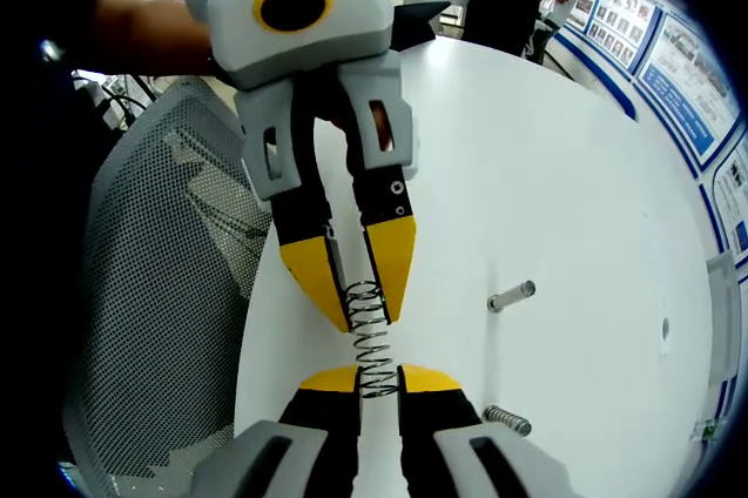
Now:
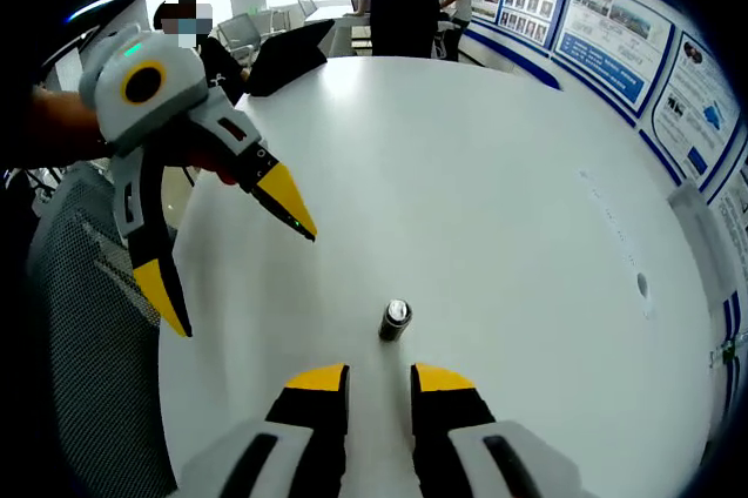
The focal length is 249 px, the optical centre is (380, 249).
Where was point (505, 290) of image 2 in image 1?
[573, 293]
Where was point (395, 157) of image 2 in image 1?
[507, 156]
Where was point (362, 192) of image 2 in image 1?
[481, 179]
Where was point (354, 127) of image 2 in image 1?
[471, 115]
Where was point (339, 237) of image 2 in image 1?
[462, 215]
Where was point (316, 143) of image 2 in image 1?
[438, 121]
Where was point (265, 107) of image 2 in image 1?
hidden
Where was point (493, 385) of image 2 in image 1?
[550, 366]
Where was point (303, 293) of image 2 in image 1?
[427, 255]
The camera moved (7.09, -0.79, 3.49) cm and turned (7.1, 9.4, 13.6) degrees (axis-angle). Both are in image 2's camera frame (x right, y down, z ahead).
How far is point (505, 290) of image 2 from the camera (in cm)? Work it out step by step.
Match in image 1: (573, 293)
Lens distortion: too large to triangulate
Depth by eye ≈ 19.8 cm
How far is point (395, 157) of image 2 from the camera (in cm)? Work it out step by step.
Match in image 1: (507, 156)
Lens distortion: too large to triangulate
Depth by eye ≈ 27.5 cm
